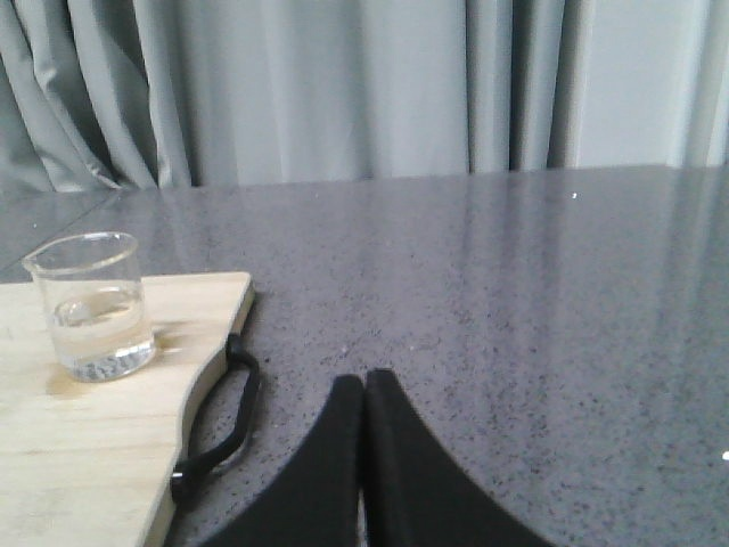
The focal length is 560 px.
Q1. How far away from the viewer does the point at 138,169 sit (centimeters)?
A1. 68.3

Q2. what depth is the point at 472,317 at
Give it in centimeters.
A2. 35.1

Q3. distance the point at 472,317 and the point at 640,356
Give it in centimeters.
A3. 9.6

